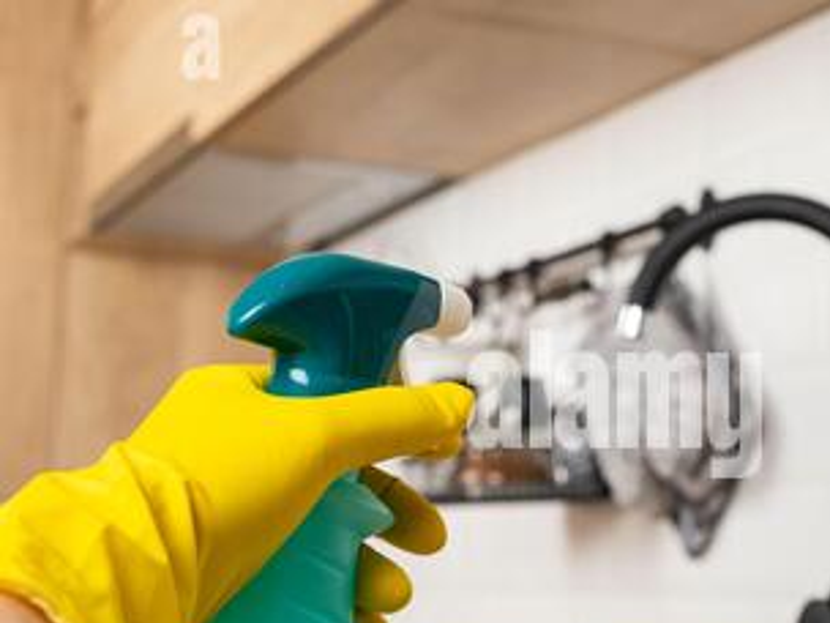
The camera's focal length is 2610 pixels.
Operator: What is the depth value of the teal spray bottle located at column 301, row 599 in meters? Round it.
Robot: Approx. 1.0 metres.
Operator: how far is the teal spray bottle located at column 301, row 599 from the spray bottle nozzle located at column 342, row 321 in real life
Measure in meters. Round it.
Robot: Approx. 0.1 metres.
Operator: Which is the more distant of the point at column 814, row 23 and the spray bottle nozzle?
Robot: The point at column 814, row 23.
Operator: How far into the scene is the point at column 282, row 61, counting from the camera in meters? Round it.
Robot: Approx. 2.0 metres.
Operator: Let me know the depth of the point at column 249, row 56. Measure in meters. Round it.
Robot: Approx. 2.0 metres.
Operator: depth from camera for the point at column 733, row 359
Measure in meters. Round it.
Robot: Approx. 2.0 metres.
Operator: Estimate the distance that separates the point at column 814, row 23 and the point at column 282, row 61. Measure in meters. Round it.
Robot: Approx. 0.4 metres.
Operator: Can you estimate how far the point at column 733, row 359 is from the point at column 249, row 56 in meters? Round it.
Robot: Approx. 0.4 metres.
